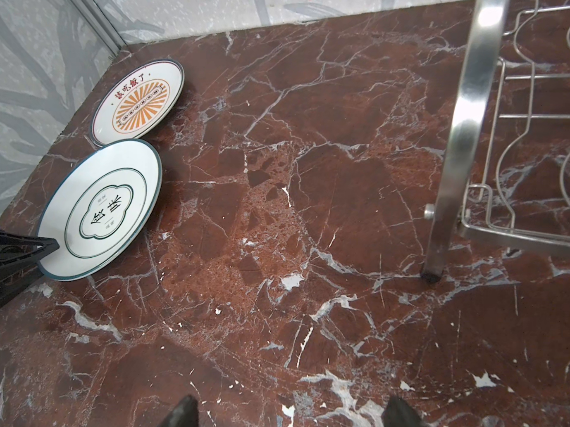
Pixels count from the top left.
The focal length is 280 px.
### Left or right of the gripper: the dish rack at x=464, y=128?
Right.

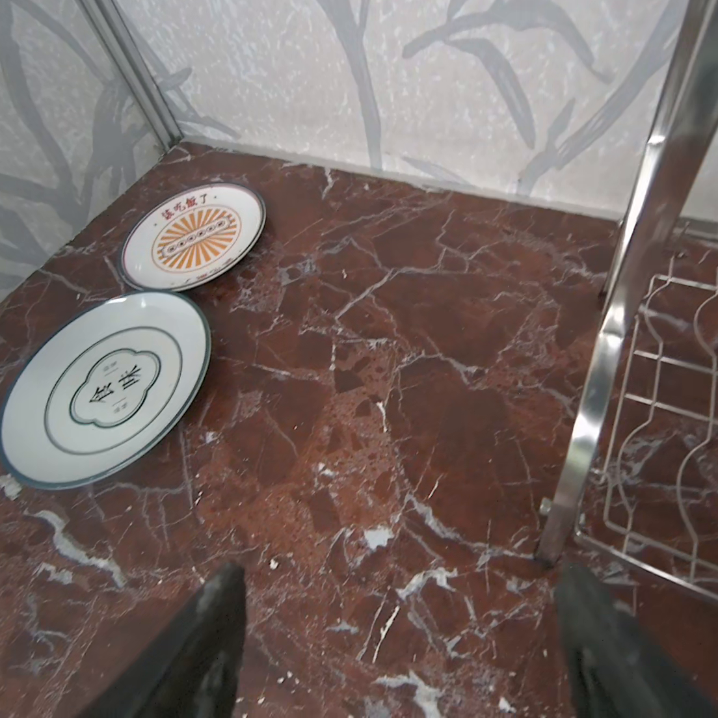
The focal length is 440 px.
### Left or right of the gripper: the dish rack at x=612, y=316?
Right.

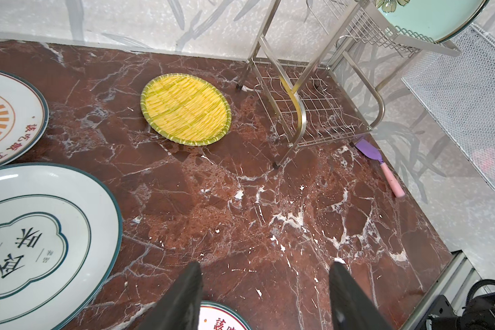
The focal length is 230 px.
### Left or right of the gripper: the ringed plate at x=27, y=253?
Left.

